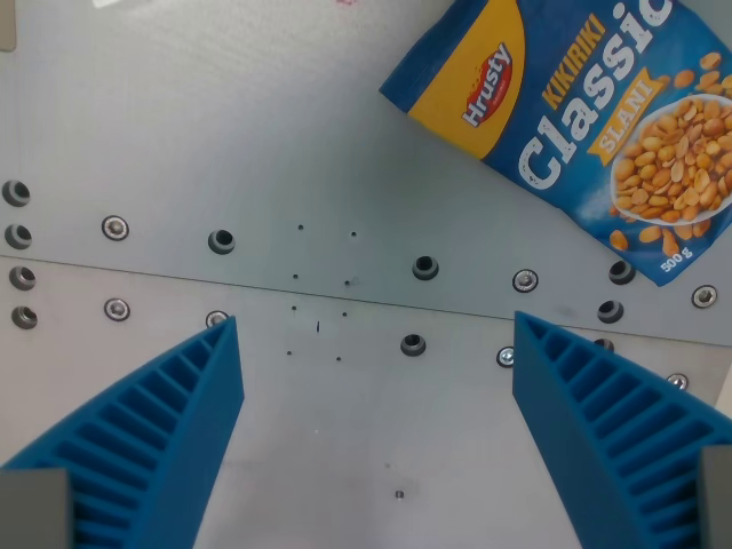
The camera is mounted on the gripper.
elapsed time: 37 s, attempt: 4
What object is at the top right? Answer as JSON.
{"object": "bag of peanuts"}
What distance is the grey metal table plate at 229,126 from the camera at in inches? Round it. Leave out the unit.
17
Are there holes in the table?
Yes, there are several.
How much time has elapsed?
The elapsed time is 37 s.
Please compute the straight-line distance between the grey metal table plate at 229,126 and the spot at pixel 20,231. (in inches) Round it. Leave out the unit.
6
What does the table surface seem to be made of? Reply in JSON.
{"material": "metal"}
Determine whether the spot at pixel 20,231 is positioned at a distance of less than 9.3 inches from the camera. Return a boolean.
False
